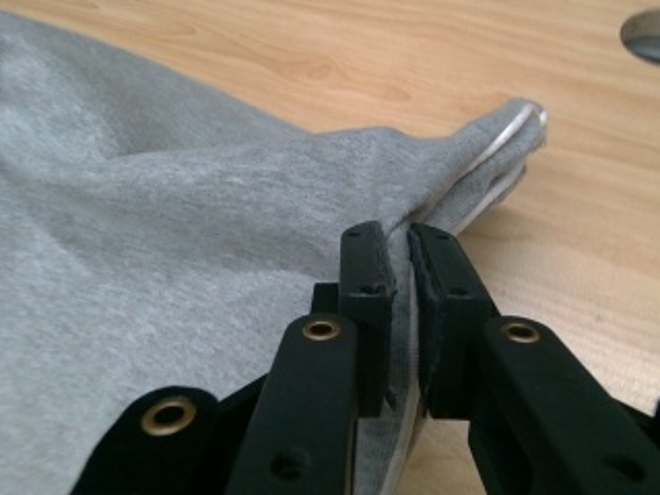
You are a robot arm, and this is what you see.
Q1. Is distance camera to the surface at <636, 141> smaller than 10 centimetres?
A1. no

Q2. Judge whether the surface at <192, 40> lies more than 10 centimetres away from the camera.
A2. yes

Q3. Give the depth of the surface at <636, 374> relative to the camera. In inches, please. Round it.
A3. around 6 inches

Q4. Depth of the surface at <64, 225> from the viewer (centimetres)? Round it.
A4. around 18 centimetres

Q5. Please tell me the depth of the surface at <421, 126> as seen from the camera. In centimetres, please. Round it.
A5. around 23 centimetres

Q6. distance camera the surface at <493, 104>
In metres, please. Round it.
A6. around 0.23 metres

